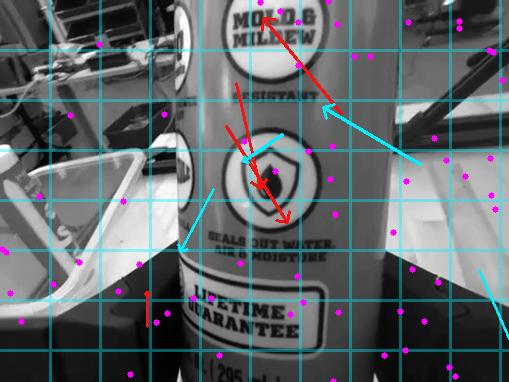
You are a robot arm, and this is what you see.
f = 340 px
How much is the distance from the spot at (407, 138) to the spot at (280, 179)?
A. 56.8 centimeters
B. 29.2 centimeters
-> A
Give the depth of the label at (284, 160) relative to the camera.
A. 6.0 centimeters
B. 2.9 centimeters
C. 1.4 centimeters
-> A
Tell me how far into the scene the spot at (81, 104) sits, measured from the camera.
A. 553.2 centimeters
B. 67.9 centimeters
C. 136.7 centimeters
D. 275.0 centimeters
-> D
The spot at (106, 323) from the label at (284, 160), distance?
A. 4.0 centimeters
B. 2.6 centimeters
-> A
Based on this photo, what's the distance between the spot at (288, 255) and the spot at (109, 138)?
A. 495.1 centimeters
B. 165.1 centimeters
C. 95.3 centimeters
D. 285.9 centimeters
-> D
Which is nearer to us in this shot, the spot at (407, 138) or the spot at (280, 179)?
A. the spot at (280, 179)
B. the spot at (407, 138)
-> A
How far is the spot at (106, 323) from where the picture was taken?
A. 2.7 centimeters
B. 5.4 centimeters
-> B
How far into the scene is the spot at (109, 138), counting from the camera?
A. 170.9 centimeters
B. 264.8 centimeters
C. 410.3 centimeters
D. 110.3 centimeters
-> B
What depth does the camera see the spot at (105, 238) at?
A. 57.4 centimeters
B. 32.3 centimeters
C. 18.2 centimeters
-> B
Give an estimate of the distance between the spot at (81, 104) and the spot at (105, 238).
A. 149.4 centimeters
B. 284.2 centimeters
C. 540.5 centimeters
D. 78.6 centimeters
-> B
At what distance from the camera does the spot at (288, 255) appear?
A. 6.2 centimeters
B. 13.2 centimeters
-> A
